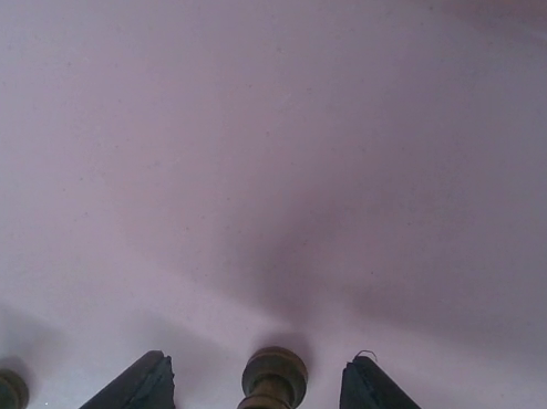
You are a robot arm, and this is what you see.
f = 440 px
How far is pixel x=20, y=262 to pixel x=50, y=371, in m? roughly 0.034 metres
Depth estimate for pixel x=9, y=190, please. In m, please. roughly 0.122 metres
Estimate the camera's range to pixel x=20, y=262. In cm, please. roughly 12.3 centimetres
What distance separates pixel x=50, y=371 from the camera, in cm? roughly 12.3 centimetres
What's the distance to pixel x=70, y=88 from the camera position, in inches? roughly 4.7 inches
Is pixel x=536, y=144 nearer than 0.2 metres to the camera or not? yep
